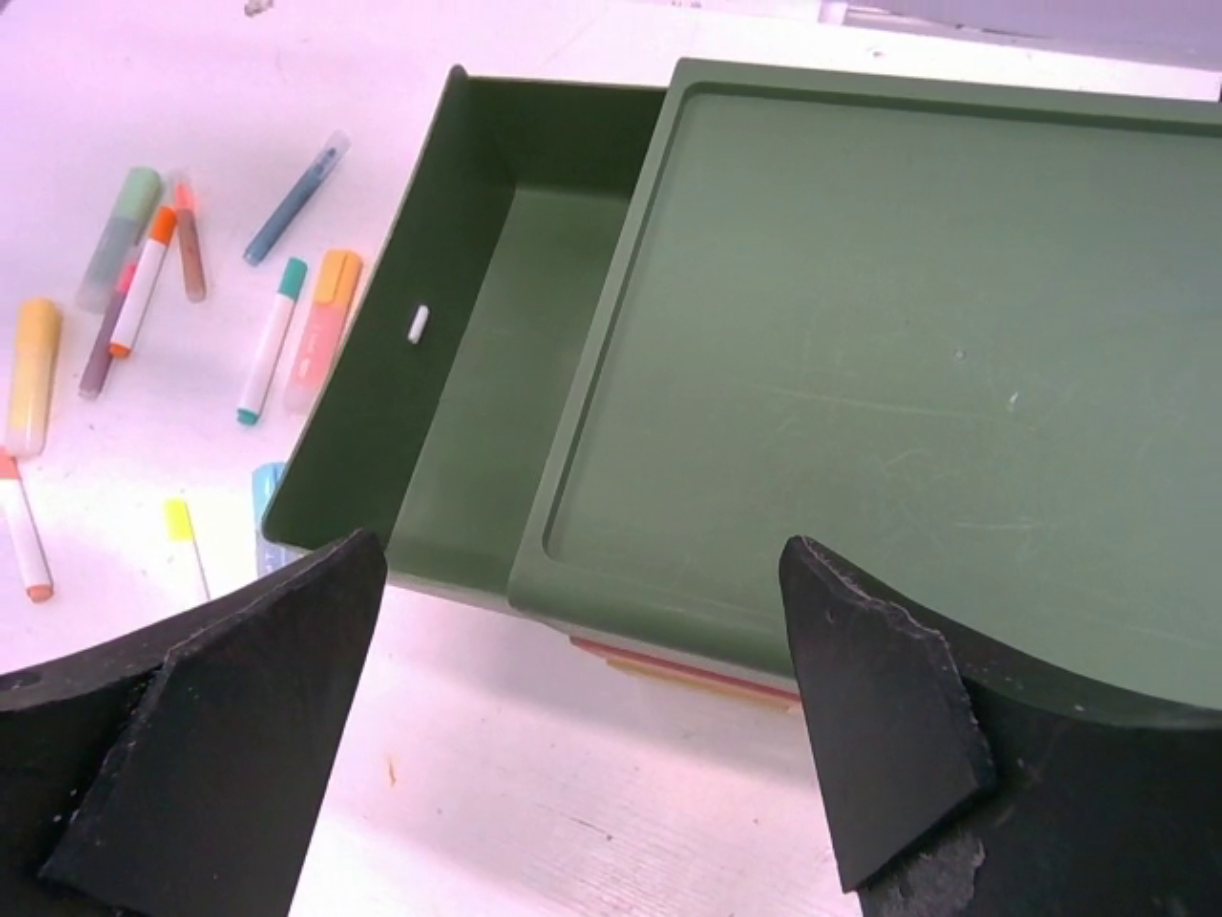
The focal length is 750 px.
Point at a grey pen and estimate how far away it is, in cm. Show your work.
Location: (337, 144)
Endpoints: (248, 262), (344, 136)
Apparent span = sqrt((344 - 248)**2 + (262 - 136)**2) = 158 px
Physical span ~ 12.1 cm
Depth = focal length * physical span / apparent span = 750 * 12.1 / 158 = 57.4 cm
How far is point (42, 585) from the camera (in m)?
0.47
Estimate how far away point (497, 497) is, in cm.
28.0
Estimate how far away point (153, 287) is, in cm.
54.0
